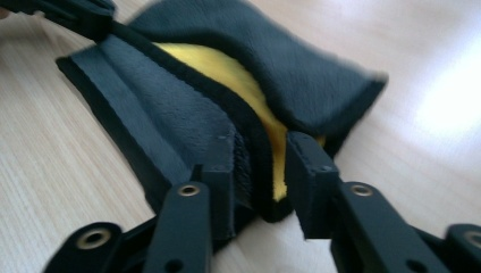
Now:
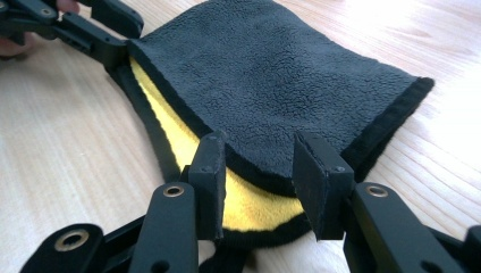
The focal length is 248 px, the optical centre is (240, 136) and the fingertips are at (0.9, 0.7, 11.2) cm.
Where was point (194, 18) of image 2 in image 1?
[153, 14]
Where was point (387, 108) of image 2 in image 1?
[343, 104]
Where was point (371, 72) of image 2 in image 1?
[329, 67]
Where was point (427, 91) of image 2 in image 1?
[381, 87]
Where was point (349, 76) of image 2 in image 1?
[308, 72]
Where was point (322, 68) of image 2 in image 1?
[281, 64]
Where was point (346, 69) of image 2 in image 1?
[304, 65]
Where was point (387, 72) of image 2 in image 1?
[343, 68]
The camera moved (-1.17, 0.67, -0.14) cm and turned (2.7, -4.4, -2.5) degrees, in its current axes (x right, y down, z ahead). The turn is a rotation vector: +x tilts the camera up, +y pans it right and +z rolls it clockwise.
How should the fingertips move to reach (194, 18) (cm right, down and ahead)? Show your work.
Same point in image 1: (153, 14)
Lens distortion: small
With the camera's turn undone = (153, 14) rotated by (-2.7, 4.4, 2.5) degrees = (180, 28)
Parallax in x = 180 - 194 = -14 px
Pixels from centre = 180 - 240 = -60 px
Depth = (focal length × move right - pixels from centre × move ahead) / parallax = (248 × (-1.17) - (-60) × (-0.14)) / (-14) = (-290.16 - 8.4) / (-14) = -298.56 / (-14) = 21.3 cm
Right of the camera = (x - centre x) × depth / focal length = (194 - 240) × 21.3 / 248 = -4.0 cm
Down from the camera = (y - centre y) × depth / focal length = (18 - 136) × 21.3 / 248 = -10.1 cm
From the fingertips = (right, down, depth) - fingertips = (-4.0, -10.1, 21.3) - (0.9, 0.7, 11.2) = (-4.9, -10.8, 10.1) cm
If I closed now, would that point be between the fingertips? no
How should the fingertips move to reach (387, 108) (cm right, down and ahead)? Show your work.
Same point in image 1: (343, 104)
Lens distortion: small
With the camera's turn undone = (343, 104) rotated by (-2.7, 4.4, 2.5) degrees = (367, 120)
Parallax in x = 367 - 387 = -20 px
Pixels from centre = 367 - 240 = 127 px
Depth = (focal length × move right - pixels from centre × move ahead) / parallax = (248 × (-1.17) - 127 × (-0.14)) / (-20) = (-290.16 - (-17.78)) / (-20) = -272.38 / (-20) = 13.6 cm
Right of the camera = (x - centre x) × depth / focal length = (387 - 240) × 13.6 / 248 = 8.1 cm
Down from the camera = (y - centre y) × depth / focal length = (108 - 136) × 13.6 / 248 = -1.5 cm
From the fingertips = (right, down, depth) - fingertips = (8.1, -1.5, 13.6) - (0.9, 0.7, 11.2) = (7.2, -2.2, 2.4) cm
If I closed now, would that point be between the fingertips? no
